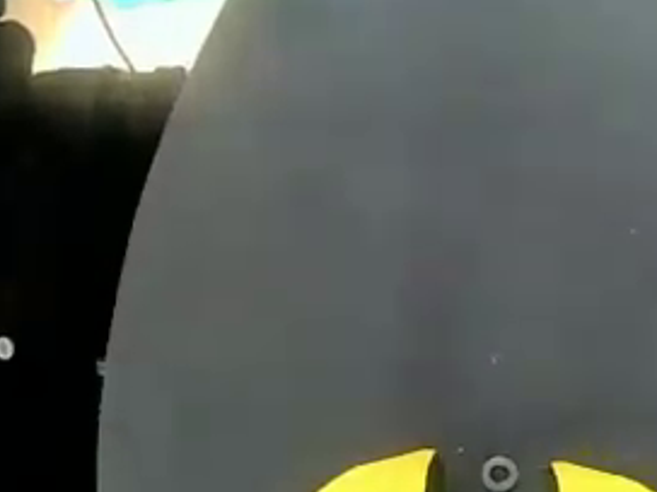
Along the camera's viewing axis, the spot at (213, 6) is 1.360 metres out.
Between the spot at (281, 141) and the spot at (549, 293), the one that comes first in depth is the spot at (549, 293).
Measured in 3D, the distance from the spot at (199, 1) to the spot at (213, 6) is 0.077 metres.
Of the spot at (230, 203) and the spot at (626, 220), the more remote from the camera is the spot at (230, 203).
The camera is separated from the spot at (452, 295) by 0.143 metres.
